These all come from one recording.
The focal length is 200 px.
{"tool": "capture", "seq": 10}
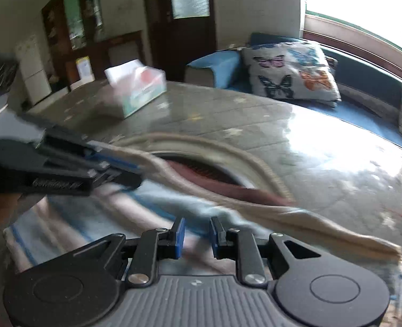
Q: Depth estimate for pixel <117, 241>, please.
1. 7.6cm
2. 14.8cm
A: 1
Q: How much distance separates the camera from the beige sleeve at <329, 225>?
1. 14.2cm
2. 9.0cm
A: 1
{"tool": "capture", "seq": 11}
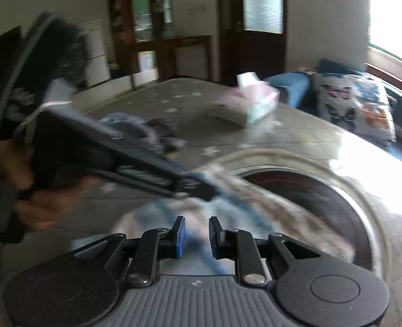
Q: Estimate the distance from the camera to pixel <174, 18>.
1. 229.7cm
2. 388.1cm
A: 1
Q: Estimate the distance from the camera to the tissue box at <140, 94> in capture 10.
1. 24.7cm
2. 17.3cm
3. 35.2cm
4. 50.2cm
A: 3
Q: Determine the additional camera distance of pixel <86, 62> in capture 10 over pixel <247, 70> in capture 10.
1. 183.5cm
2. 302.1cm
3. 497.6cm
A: 1
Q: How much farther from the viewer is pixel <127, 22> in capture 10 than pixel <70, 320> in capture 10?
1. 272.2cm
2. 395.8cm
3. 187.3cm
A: 3
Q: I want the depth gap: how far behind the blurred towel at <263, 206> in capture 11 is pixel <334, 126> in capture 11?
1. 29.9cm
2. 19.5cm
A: 2
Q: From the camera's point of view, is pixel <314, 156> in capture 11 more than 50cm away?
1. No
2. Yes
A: 1
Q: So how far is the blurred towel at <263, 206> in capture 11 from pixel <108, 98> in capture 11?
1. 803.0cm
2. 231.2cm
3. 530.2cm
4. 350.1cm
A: 4
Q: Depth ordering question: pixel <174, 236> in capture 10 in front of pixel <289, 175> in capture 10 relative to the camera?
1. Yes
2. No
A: 1
